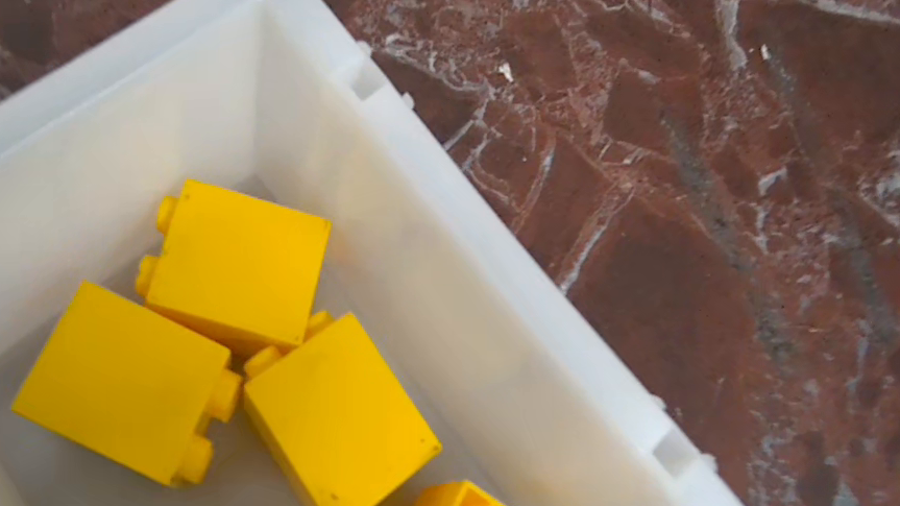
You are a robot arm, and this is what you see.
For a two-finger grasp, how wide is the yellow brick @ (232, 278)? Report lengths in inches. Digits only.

1.5

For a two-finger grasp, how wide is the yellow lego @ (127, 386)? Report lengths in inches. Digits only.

1.6

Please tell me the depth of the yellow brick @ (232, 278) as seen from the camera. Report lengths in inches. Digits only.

6.8

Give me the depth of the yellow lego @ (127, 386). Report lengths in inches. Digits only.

6.3

